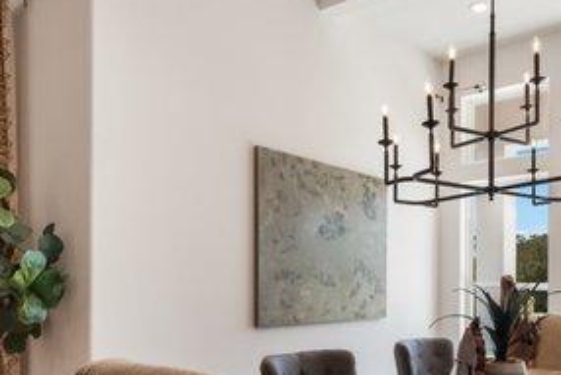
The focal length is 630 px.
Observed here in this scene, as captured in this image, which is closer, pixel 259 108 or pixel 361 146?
pixel 259 108

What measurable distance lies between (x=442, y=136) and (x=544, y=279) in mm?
1628

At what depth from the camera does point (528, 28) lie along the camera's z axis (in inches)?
200

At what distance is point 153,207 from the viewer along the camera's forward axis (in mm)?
3474

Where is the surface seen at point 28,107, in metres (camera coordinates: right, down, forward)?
(-1.36, -0.44, 3.71)

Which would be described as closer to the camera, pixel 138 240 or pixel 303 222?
pixel 138 240

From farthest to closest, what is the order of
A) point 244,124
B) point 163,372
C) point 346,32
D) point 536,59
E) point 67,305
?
point 346,32, point 244,124, point 67,305, point 536,59, point 163,372

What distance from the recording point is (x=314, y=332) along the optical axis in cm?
436

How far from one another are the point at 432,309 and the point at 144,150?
3.31m

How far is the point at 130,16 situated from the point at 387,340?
311cm

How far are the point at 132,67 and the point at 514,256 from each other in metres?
3.70

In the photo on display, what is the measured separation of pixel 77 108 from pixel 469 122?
3927mm

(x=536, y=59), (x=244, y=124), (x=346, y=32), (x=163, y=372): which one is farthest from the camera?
(x=346, y=32)

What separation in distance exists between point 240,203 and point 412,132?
2247 mm

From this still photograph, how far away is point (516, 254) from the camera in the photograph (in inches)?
214

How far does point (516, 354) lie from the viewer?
2848 mm

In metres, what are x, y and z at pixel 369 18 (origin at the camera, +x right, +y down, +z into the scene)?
(0.72, -1.34, 5.00)

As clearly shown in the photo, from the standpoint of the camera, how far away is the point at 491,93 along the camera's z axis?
7.85 feet

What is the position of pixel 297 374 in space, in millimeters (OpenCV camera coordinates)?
(88, 887, 3026)

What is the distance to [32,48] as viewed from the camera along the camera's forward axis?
3.70 metres

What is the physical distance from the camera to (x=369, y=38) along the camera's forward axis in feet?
16.8

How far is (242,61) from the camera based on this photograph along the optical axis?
4.03 m

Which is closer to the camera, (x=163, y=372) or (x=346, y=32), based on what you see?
(x=163, y=372)
